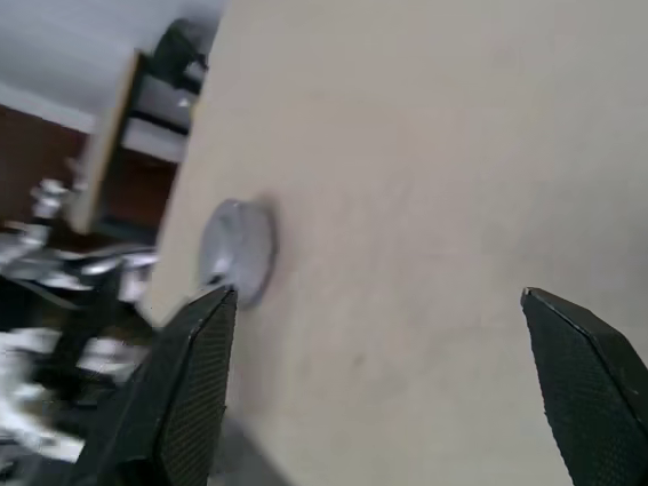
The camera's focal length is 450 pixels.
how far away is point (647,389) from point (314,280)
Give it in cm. About 22.1 cm, straight-line.
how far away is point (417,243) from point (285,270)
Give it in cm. About 11.8 cm, straight-line.
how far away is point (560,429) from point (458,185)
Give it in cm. About 13.8 cm, straight-line.
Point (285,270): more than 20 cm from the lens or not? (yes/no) Yes
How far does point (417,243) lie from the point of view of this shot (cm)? 21.9 cm or so.
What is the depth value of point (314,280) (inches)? Somewhere near 11.1 in.
